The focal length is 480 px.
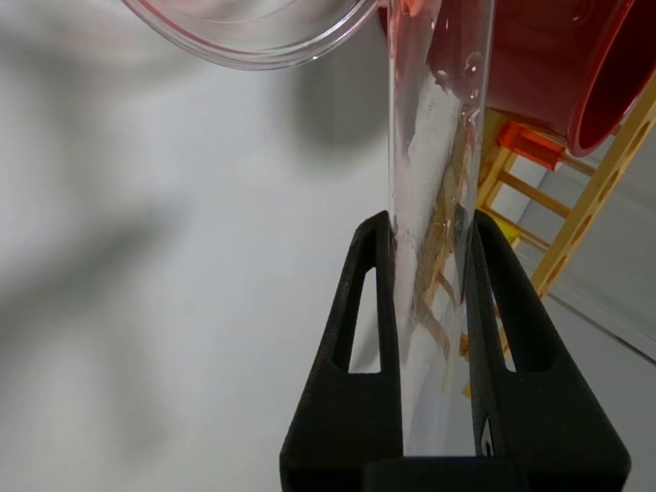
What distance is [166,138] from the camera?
15.2 cm

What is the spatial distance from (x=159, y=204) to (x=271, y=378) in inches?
6.19

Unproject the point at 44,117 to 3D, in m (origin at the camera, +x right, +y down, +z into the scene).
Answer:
(-0.068, -0.031, 0.125)

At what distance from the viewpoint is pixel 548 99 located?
138 mm

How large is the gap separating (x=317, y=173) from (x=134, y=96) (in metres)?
0.09

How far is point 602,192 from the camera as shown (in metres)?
0.27

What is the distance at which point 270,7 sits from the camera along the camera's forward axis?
0.493ft

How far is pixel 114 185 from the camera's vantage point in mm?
149

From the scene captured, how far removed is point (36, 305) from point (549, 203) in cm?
29.1

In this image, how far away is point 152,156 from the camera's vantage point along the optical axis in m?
0.15

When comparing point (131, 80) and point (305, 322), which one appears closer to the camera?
point (131, 80)

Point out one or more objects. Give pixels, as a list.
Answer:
- tilted test tube (438,123)

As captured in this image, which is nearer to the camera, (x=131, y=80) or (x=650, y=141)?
(x=131, y=80)

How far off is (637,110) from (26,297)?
27.7 centimetres

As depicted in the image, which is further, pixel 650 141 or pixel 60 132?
pixel 650 141

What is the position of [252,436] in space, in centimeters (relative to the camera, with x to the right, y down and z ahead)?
(-4.7, 12.2, 31.4)

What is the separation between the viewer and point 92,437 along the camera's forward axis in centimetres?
20.4

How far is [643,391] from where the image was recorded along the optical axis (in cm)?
42.8
